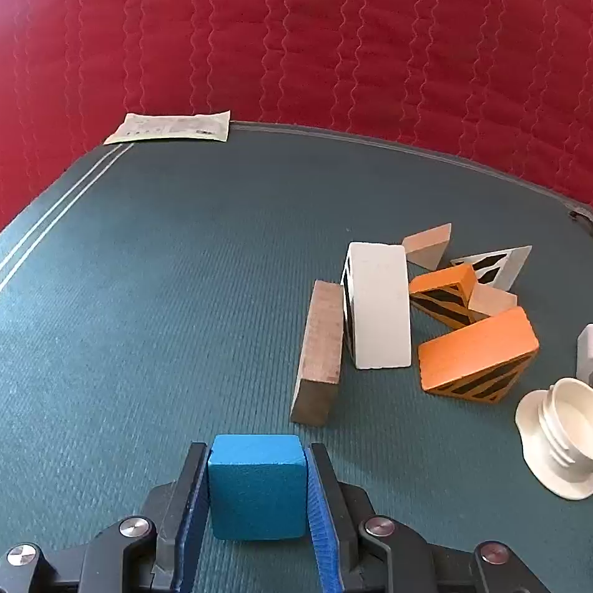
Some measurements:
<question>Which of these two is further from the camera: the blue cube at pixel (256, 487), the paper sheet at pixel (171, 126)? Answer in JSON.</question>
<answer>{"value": "paper sheet"}</answer>
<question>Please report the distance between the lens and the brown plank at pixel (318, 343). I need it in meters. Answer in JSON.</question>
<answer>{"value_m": 0.146}</answer>
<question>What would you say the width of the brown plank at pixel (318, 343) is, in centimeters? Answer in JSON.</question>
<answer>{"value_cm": 1.5}</answer>
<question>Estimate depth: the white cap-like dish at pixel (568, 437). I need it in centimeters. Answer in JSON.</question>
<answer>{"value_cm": 12.5}</answer>
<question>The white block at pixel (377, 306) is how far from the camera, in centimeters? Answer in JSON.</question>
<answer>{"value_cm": 17.3}</answer>
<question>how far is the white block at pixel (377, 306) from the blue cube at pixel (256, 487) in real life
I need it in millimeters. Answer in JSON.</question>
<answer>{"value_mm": 105}</answer>
